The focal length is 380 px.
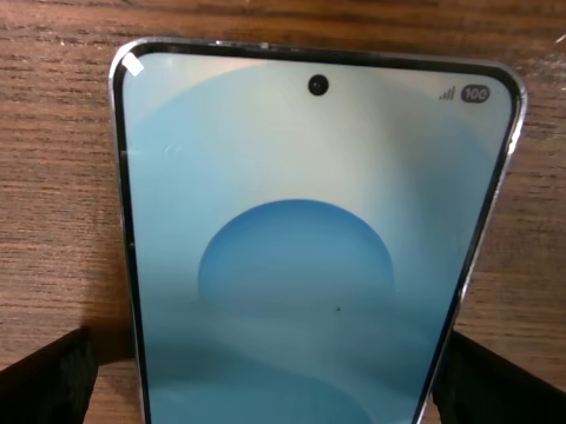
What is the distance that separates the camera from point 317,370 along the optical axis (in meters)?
0.089

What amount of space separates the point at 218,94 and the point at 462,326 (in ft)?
0.260

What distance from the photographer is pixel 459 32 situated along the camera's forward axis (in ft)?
0.223

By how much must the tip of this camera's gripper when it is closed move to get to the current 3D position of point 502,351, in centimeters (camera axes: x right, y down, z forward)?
(6.1, 0.2, 0.4)

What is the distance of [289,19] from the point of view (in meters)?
0.066

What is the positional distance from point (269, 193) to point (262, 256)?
0.043 ft

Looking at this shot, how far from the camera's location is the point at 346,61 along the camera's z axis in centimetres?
6.7

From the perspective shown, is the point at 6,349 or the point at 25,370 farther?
the point at 6,349

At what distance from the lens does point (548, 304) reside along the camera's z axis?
0.093 meters

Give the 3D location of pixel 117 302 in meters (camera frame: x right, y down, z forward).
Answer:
(-0.040, 0.022, 0.090)

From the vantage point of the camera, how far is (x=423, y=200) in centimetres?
7.5

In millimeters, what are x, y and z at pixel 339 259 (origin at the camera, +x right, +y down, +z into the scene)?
(11, 10, 78)

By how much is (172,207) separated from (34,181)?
31mm

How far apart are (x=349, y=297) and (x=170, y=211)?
0.041m

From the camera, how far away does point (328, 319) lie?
0.083 meters

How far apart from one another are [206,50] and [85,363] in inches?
2.94

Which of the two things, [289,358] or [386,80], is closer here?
[386,80]

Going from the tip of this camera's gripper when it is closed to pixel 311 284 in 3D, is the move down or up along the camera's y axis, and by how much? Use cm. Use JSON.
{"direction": "up", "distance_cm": 1.9}

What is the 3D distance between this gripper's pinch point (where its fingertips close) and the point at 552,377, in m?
0.077

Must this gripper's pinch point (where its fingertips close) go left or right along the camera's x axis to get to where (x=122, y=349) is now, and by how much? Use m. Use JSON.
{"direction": "left", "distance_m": 0.036}

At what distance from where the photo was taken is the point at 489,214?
0.083 metres

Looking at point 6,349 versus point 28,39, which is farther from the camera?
point 6,349

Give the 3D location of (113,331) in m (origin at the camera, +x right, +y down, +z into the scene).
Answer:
(-0.042, 0.030, 0.093)

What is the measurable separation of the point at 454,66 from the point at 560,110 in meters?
0.024

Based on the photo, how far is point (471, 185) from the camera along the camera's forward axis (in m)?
0.075
